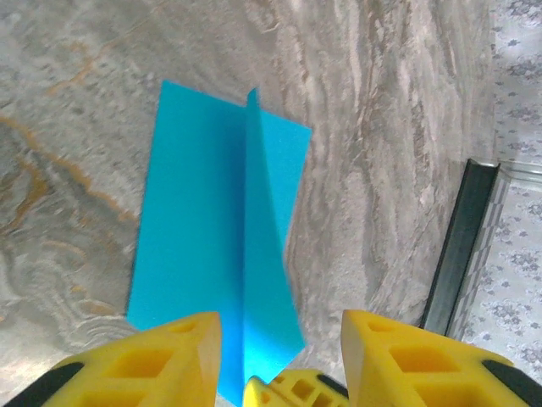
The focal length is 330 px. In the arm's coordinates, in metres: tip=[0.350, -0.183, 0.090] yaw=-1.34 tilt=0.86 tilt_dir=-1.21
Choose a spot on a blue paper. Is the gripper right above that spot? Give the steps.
Blue paper: pixel (195, 267)
Going straight down, the gripper lands at: (147, 248)
Error right in the picture ≈ 0.022 m
Error up in the picture ≈ -0.019 m
Picture right, in the arm's axes = (cos(yaw), sin(yaw)) = (cos(-1.34), sin(-1.34)) = (0.229, -0.973)
Picture up, in the arm's axes = (-sin(yaw), cos(yaw)) = (0.973, 0.229)
Move = error right × picture right + error up × picture up = 0.022 × (0.229, -0.973) + (-0.019) × (0.973, 0.229) = (-0.013, -0.026) m
New position = tip + move = (0.350, -0.183) + (-0.013, -0.026) = (0.337, -0.209) m
Length of the move = √((-0.013)² + (-0.026)²) = 0.029 m
Lined up (within 0.02 m)? 0.029 ≥ 0.02, so no
